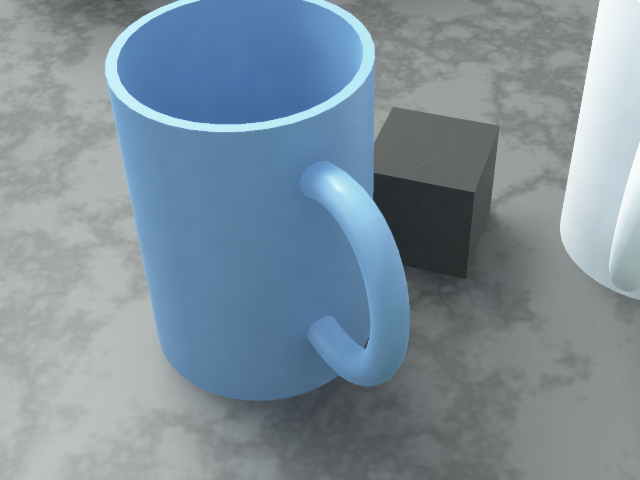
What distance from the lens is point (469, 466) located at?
0.278 m

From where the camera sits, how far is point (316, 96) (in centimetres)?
29.7

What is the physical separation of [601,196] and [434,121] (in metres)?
0.062

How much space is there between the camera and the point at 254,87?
0.992 feet

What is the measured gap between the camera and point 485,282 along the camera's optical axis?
333 millimetres

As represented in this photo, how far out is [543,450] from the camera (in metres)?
0.281

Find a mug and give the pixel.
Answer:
[257, 193]

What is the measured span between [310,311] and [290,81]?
0.072 metres

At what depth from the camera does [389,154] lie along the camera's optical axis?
1.066ft

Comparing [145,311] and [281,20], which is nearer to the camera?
[281,20]

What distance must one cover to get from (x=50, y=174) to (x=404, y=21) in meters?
0.183

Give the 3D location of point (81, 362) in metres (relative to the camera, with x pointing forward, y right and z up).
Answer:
(0.311, -0.075, -0.039)

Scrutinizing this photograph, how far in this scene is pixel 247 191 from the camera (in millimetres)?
243

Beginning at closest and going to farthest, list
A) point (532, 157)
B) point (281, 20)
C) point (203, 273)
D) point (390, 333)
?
1. point (390, 333)
2. point (203, 273)
3. point (281, 20)
4. point (532, 157)

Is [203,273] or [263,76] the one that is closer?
[203,273]

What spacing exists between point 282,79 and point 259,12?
0.075 ft

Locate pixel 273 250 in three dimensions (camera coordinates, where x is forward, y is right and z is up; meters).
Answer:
(0.258, -0.012, -0.003)

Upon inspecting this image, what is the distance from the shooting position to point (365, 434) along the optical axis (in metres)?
0.287
